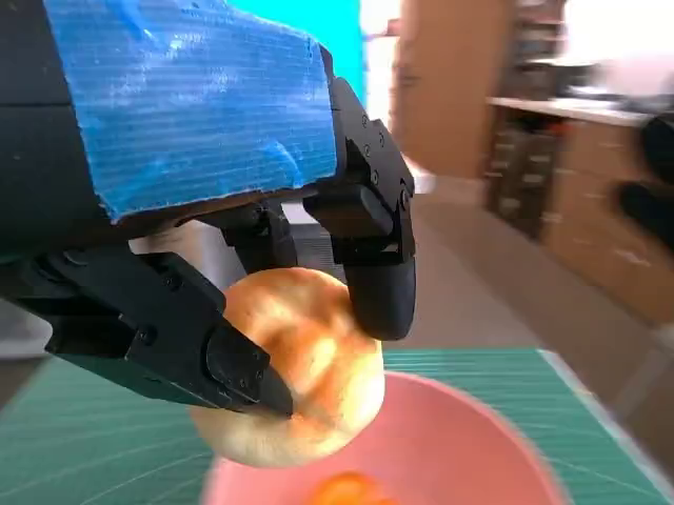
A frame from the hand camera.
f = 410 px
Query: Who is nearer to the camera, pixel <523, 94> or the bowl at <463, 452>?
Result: the bowl at <463, 452>
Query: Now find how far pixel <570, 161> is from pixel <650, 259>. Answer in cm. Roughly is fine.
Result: 74 cm
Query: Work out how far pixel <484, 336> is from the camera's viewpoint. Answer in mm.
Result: 1729 mm
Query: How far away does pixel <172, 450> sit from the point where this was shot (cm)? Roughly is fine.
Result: 35 cm
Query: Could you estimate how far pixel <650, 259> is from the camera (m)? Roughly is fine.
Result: 1.80 m
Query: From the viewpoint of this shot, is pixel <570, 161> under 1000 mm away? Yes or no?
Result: no
